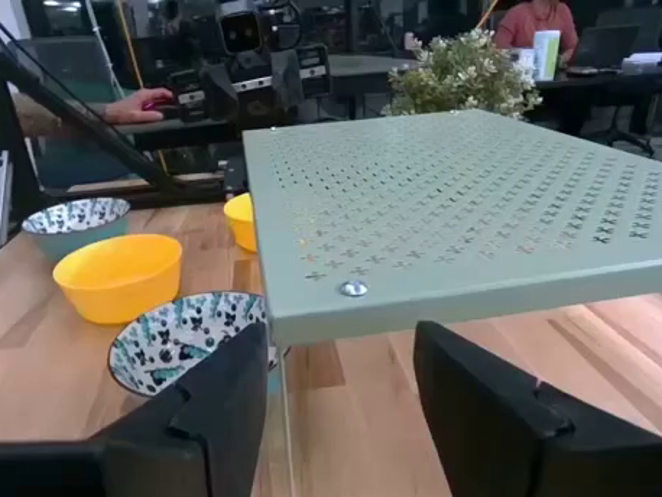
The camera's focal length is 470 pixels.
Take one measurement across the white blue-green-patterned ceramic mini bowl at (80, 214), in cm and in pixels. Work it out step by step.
Actual span ~ 11.3 cm
Opposite edges: (36, 241), (128, 204)
Span in pixels = sqrt((128 - 36)**2 + (241 - 204)**2) = 99 px
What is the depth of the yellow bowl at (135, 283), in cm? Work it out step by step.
Actual span ~ 11.3 cm
Opposite edges: (71, 302), (180, 247)
Span in pixels = sqrt((180 - 71)**2 + (302 - 247)**2) = 122 px
Depth = focal length * actual span / span in pixels = 470 * 11.3 / 122 = 43.5 cm
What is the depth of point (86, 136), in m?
0.677
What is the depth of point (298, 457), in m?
0.283
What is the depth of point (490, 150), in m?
0.308
